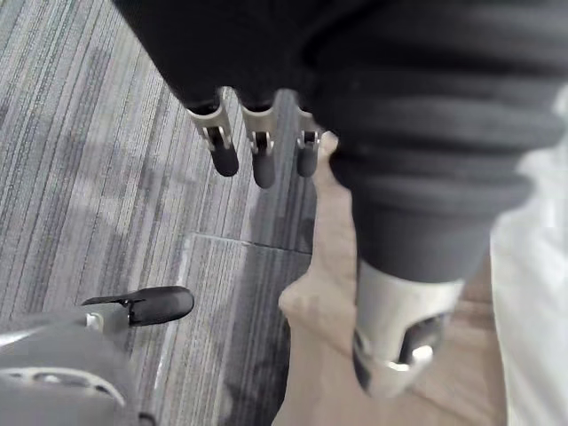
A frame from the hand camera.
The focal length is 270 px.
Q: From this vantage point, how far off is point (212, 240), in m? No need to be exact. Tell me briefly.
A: The depth of point (212, 240) is 0.60 m.
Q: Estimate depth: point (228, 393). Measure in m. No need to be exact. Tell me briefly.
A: Seen from the camera, point (228, 393) lies at a depth of 0.59 m.
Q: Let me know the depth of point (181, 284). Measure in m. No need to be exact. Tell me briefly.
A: The range from the camera to point (181, 284) is 0.57 m.
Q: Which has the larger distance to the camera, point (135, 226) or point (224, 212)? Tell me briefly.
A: As for point (135, 226) and point (224, 212), the farther away is point (224, 212).
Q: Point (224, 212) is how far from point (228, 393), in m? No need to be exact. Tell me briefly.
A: Point (228, 393) and point (224, 212) sit about 0.40 m from each other.
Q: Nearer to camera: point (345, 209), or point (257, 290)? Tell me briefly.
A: Of the two, point (345, 209) and point (257, 290), the one nearest the camera is point (345, 209).
